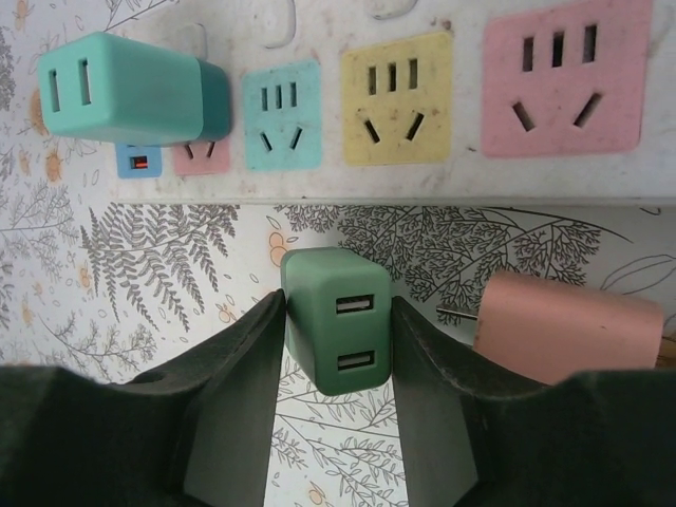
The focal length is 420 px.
Which horizontal direction does the teal plug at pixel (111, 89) take toward the white power strip in this image, right or left? right
Which way — right or left — should the gripper move to back off from the bare yellow socket? left
